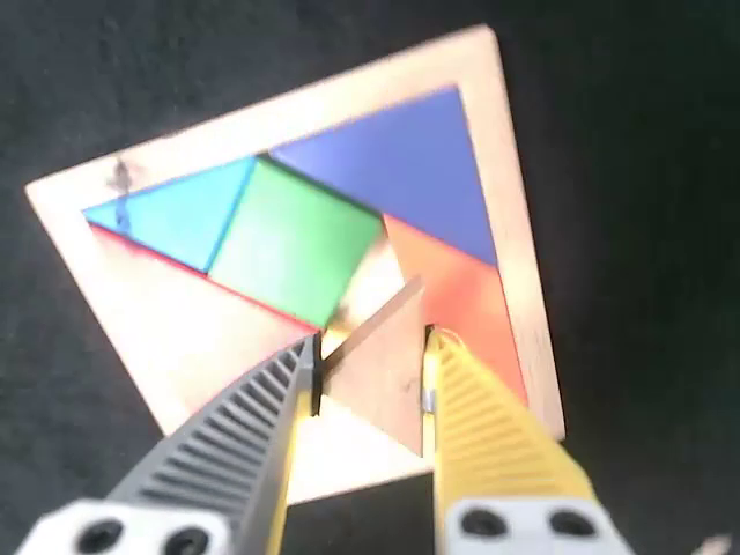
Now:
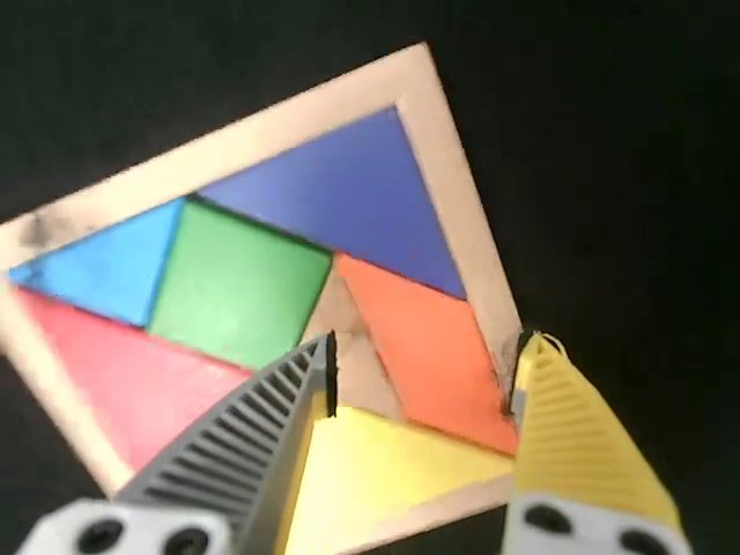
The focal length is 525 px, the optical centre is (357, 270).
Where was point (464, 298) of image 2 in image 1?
[494, 264]
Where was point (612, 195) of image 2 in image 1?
[641, 180]
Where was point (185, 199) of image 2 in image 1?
[257, 157]
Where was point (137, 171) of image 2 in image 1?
[212, 125]
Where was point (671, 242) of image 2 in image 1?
[688, 226]
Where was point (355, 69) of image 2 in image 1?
[422, 48]
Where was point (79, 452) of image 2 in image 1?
[136, 378]
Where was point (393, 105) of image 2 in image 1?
[455, 82]
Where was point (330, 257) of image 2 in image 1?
[379, 220]
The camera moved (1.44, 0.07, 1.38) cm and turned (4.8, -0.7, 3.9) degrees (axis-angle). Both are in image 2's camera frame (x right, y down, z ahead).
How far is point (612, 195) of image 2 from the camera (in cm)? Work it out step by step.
In image 1: (641, 180)
Lens distortion: small
Without the rotation = (641, 180) rotated by (-4.8, 0.7, -3.9) degrees = (641, 205)
Disparity in x = 641 - 612 = 29 px
Pixels from centre = 641 - 357 = 284 px
Depth = (focal length * move right - pixels from centre * move ahead) / disparity = (525 * 1.44 - 284 * 1.38) / 29 = (756 - 391.92) / 29 = 364.08 / 29 = 12.6 cm
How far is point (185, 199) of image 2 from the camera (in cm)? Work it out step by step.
In image 1: (257, 157)
Lens distortion: small
Without the rotation = (257, 157) rotated by (-4.8, 0.7, -3.9) degrees = (259, 209)
Disparity in x = 259 - 185 = 74 px
Pixels from centre = 259 - 357 = -98 px
Depth = (focal length * move right - pixels from centre * move ahead) / disparity = (525 * 1.44 - (-98) * 1.38) / 74 = (756 - (-135.24)) / 74 = 891.24 / 74 = 12.0 cm
